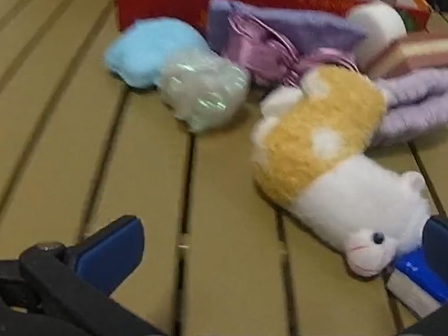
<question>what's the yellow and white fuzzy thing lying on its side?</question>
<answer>a plush animal toy</answer>
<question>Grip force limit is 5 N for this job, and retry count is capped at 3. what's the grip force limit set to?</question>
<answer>5 N</answer>
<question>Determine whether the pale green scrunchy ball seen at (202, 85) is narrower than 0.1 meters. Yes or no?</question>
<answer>Yes.</answer>
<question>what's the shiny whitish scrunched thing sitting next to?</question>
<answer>It's next to the light blue fluffy item, on the slatted surface.</answer>
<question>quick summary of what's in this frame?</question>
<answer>A wrist-camera style view of a tan slatted surface with a plush animal, some soft and shiny items in blue, white and purple, and dark gripper fingers at the bottom edge.</answer>
